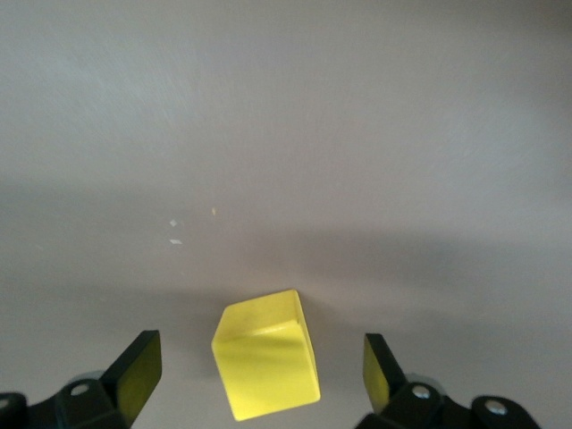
1. Range to the yellow block at (265, 353)?
Options: 17.9 cm | 4.6 cm | 9.1 cm
17.9 cm
2. i need the depth for the point at (256, 108)
Options: 42.0 cm | 21.2 cm | 10.7 cm | 5.4 cm
21.2 cm
3. How far away does the point at (267, 72) sit from the point where this was shot?
Options: 21.0 cm | 29.4 cm
21.0 cm
4. Next, the distance between the point at (180, 316) and the point at (520, 113).
Options: 25.5 cm | 2.5 cm | 5.4 cm | 11.8 cm
25.5 cm
5. Tell me the distance from the viewpoint to the point at (180, 316).
Options: 23.0 cm | 68.8 cm | 13.3 cm | 39.8 cm
23.0 cm
